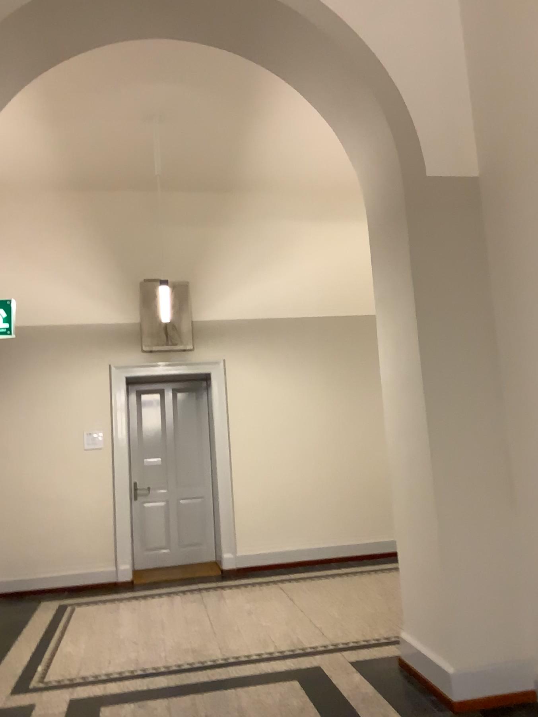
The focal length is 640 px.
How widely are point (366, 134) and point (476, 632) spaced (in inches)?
121

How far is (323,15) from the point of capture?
3848 mm

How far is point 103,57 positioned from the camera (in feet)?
15.5

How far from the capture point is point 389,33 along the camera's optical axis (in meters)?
3.96

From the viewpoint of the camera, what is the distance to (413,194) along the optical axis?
3.80 m

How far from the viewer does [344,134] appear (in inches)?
171

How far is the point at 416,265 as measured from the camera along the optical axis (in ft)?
12.4

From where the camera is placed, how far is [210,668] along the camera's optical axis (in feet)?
14.3

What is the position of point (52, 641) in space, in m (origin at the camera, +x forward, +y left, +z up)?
(4.92, 1.66, -2.17)

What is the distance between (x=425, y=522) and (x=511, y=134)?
228 cm

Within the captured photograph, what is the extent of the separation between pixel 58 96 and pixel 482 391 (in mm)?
3753

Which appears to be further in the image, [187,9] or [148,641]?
[148,641]

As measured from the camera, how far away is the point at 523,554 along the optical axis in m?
3.63

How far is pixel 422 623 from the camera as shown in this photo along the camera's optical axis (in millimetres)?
3877

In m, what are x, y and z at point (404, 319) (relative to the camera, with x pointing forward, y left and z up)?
(3.83, -0.81, 0.23)

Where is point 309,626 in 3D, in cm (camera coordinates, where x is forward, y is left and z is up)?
(498, -31, -208)

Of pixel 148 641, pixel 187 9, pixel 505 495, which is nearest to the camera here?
pixel 505 495

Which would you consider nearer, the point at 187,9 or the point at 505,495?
the point at 505,495

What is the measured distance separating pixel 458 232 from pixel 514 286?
1.62ft

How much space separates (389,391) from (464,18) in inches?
93.9

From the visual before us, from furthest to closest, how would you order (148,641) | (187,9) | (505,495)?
(148,641), (187,9), (505,495)

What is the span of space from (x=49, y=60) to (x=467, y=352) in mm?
3137
